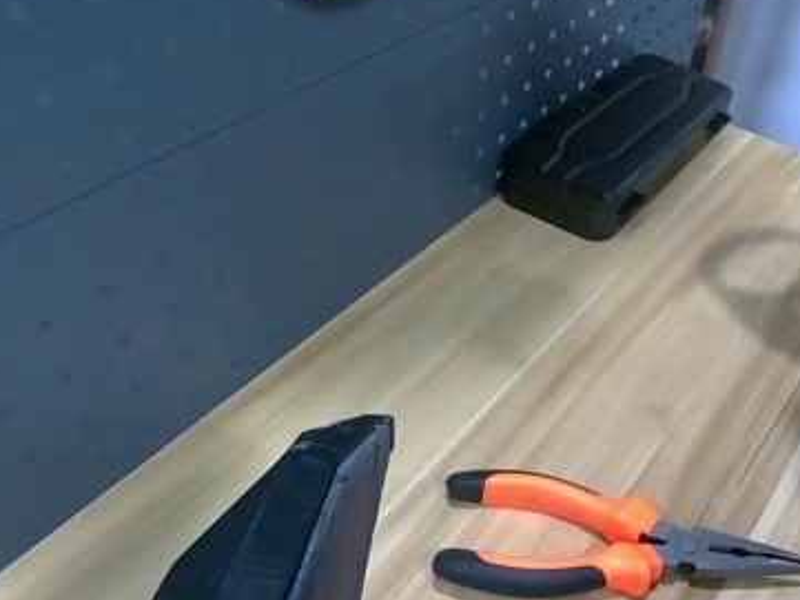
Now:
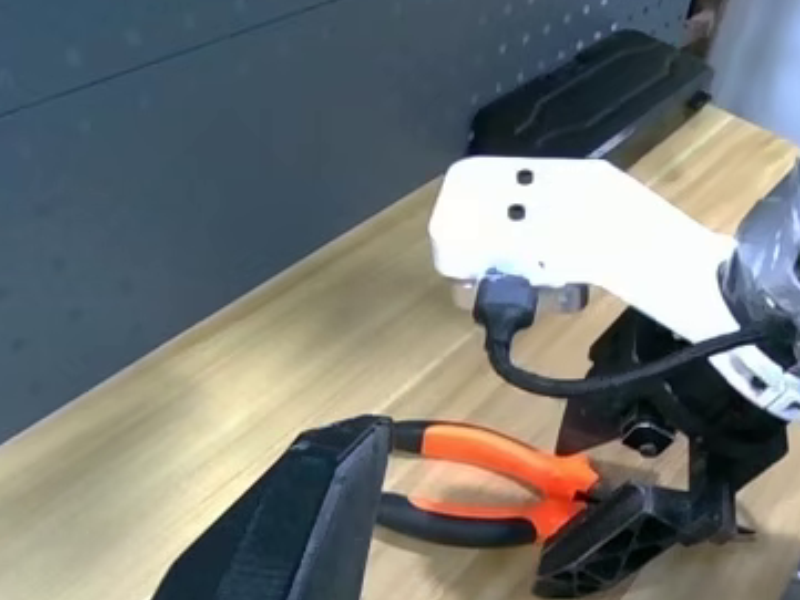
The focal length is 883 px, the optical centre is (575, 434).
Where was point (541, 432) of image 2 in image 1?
[597, 473]
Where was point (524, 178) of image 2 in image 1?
moved
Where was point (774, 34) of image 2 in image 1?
[781, 45]
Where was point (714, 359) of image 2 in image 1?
moved
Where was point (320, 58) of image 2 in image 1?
[360, 114]
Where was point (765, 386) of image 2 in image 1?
moved
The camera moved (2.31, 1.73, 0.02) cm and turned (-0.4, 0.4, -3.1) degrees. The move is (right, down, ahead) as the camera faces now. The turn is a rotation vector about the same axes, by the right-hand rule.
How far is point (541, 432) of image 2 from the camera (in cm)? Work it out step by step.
Match in image 1: (597, 473)
Lens distortion: small
Corrected for the turn = (597, 473) rotated by (0.4, -0.4, 3.1) degrees = (589, 468)
Disparity in x = 589 - 541 = 48 px
Pixels from centre = 589 - 575 = 14 px
Depth = (focal length · move right - pixels from centre · move ahead) / disparity = (883 · 2.31 - 14 · 0.02) / 48 = (2039.73 - 0.28) / 48 = 2039.45 / 48 = 42.5 cm
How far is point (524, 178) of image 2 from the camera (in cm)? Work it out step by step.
Match in image 1: it moved, so can't triangulate
Depth ≈ 26.7 cm
